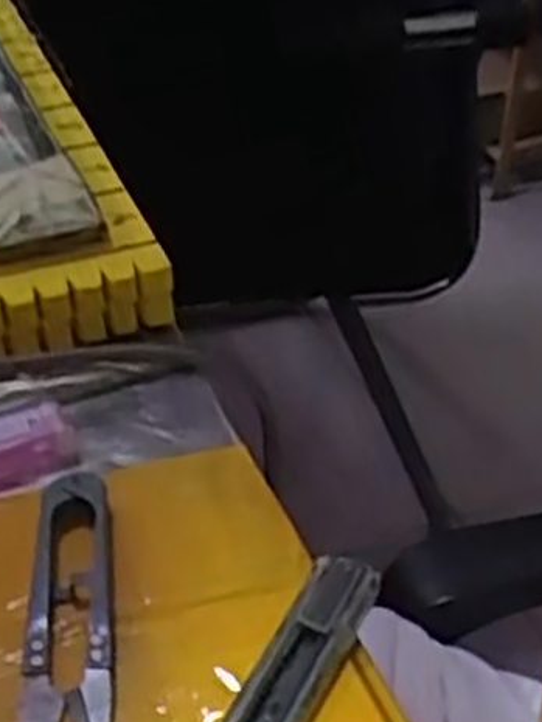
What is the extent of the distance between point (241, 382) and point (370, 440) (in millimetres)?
246

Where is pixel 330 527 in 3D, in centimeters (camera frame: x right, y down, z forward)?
(8.8, 24.9, 178.8)

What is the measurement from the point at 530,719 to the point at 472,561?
0.08 metres

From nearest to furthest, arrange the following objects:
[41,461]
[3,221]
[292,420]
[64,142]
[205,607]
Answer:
1. [205,607]
2. [41,461]
3. [3,221]
4. [64,142]
5. [292,420]

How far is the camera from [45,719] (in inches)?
11.67

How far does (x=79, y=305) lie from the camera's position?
414mm

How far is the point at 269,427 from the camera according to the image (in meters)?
1.71

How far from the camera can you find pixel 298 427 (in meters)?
1.73

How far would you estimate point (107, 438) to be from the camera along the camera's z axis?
0.39 metres

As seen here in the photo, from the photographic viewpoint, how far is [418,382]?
1.41 m

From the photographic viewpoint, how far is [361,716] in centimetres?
30.0

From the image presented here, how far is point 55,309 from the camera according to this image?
412 millimetres

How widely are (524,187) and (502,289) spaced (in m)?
0.24

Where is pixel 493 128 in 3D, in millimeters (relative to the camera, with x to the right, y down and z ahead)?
(304, -315, 1686)

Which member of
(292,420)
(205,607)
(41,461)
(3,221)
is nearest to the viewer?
(205,607)

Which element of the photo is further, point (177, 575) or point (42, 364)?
point (42, 364)

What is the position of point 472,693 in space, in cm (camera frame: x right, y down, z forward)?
(7.4, 12.1, 42.8)

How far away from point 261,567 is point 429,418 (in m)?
1.05

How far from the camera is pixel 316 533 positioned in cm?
180.0

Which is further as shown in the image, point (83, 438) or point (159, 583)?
point (83, 438)

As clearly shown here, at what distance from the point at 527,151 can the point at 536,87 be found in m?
0.10

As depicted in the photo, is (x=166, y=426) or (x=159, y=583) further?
(x=166, y=426)

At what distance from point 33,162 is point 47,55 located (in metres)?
0.10
